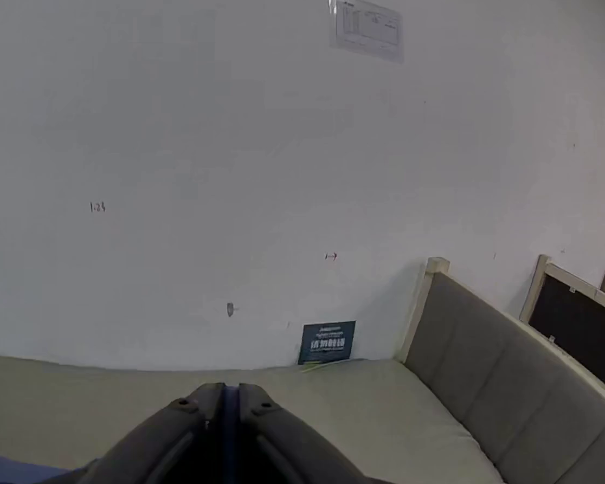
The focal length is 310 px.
From the lens, the spot at pixel (109, 156) is about 58 centimeters away.
Measured in 3D, the distance from the spot at pixel (153, 401) to the spot at pixel (93, 210) is 50 centimeters.
The distance from the spot at pixel (109, 156) to the spot at pixel (144, 140) is 9 centimeters.
The spot at pixel (264, 114) appears at a camera distance of 68 centimeters.
The camera is separated from the spot at pixel (144, 140) by 60 centimeters.
In camera coordinates, the spot at pixel (90, 221) has a depth of 61 centimeters.
